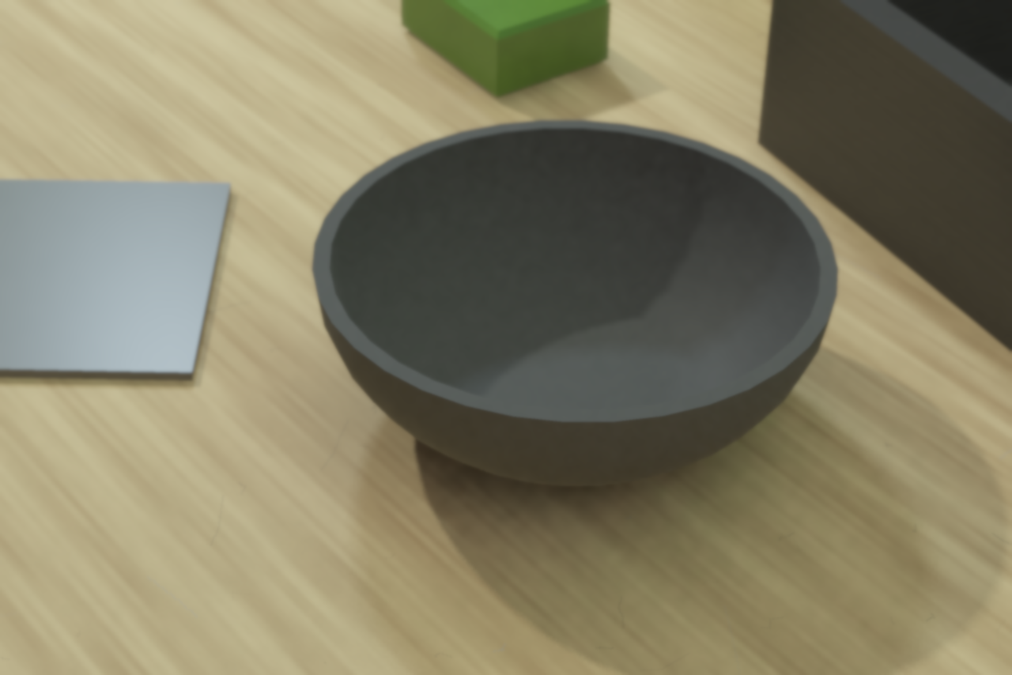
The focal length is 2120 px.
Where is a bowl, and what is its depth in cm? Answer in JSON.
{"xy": [574, 297], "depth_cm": 39.3}
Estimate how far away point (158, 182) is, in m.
0.427
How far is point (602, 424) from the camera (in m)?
0.323
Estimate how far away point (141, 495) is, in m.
0.354
